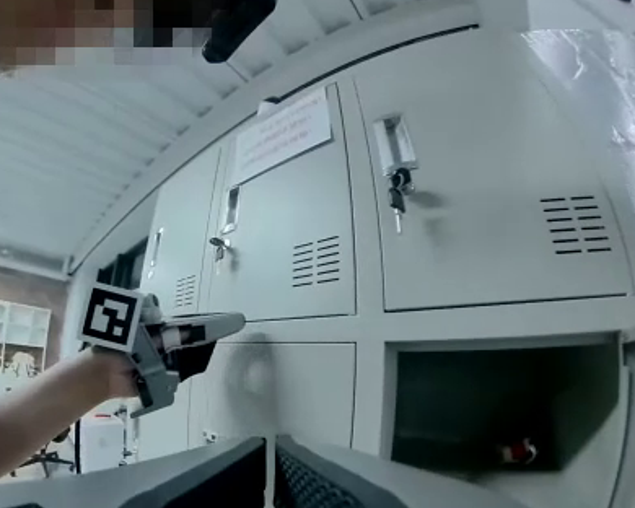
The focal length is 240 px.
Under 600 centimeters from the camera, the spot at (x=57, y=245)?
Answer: Yes.
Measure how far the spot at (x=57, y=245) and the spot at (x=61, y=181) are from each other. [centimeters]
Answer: 179.9 centimeters.
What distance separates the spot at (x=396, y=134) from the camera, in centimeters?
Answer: 32.8 centimeters.
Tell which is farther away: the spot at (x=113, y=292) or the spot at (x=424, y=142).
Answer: The spot at (x=424, y=142).
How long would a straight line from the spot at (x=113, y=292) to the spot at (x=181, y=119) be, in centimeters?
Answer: 184.8 centimeters.
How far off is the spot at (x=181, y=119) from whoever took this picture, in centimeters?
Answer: 154.8 centimeters.
